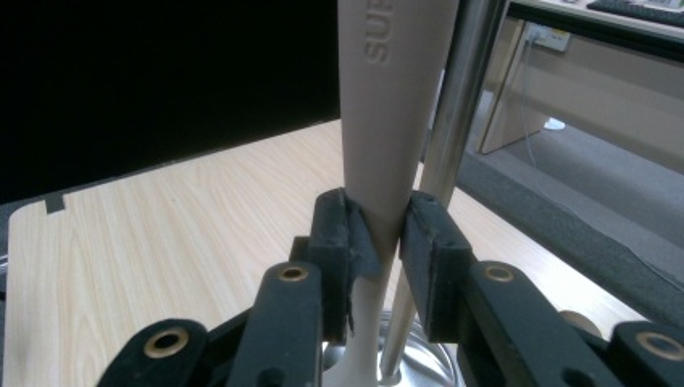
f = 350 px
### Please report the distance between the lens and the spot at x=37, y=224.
47.4 cm

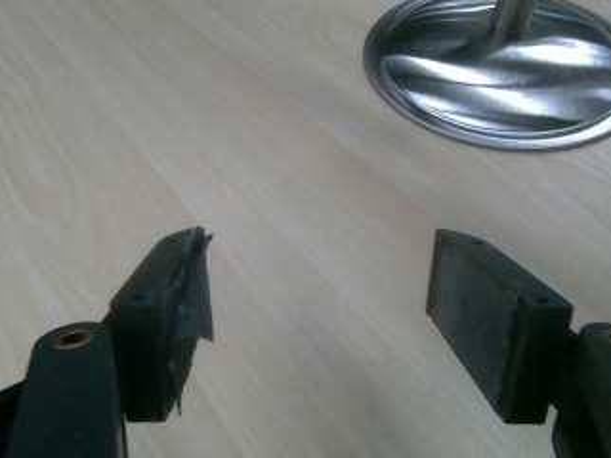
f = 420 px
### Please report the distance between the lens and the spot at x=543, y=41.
23.7 cm

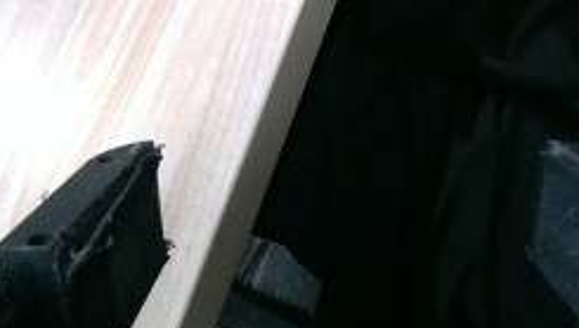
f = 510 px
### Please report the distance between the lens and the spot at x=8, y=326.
6.6 cm

